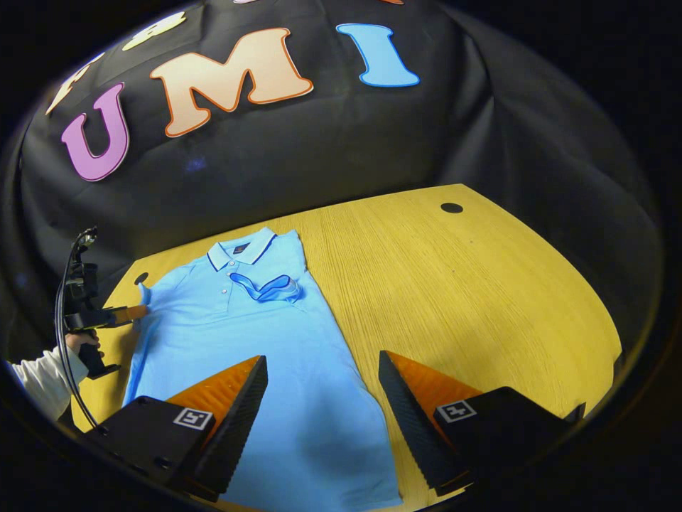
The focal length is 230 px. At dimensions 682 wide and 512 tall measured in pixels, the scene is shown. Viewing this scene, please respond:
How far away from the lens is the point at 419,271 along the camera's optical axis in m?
0.346

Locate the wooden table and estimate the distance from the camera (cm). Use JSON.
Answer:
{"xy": [476, 284], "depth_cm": 30.2}

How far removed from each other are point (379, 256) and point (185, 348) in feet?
1.208

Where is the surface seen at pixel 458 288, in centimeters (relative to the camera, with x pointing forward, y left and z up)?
(30.4, -17.6, -5.3)

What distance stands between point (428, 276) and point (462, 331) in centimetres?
11.6

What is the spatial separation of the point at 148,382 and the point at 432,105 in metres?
0.922

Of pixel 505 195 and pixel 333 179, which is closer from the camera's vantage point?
pixel 333 179

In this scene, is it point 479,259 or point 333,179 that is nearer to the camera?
point 479,259

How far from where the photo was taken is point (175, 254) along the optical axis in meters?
0.507

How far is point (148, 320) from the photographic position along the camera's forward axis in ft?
1.030

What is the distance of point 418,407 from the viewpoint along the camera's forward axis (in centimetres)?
7.6

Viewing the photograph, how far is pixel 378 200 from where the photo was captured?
0.566m

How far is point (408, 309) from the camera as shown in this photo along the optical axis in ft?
0.953

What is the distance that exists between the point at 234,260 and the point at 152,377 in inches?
12.60

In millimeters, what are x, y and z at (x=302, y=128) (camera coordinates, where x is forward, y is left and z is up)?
(438, 79, 331)

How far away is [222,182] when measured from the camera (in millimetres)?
469

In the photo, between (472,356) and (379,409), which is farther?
(472,356)

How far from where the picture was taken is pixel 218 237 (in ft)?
1.777
